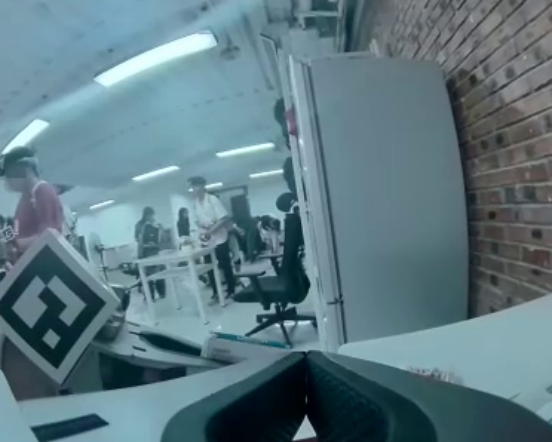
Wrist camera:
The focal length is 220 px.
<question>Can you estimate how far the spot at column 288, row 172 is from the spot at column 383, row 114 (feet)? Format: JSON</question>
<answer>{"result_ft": 3.0}</answer>
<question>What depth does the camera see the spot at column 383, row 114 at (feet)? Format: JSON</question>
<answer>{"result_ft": 2.1}</answer>
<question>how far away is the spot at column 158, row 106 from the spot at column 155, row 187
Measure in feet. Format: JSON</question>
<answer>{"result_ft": 4.0}</answer>
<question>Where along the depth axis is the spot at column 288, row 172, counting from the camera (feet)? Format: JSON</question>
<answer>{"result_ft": 5.0}</answer>
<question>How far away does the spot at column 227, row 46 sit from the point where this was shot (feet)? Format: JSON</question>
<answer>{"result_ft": 5.5}</answer>
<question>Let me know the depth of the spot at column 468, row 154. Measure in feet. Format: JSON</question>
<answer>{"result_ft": 2.1}</answer>
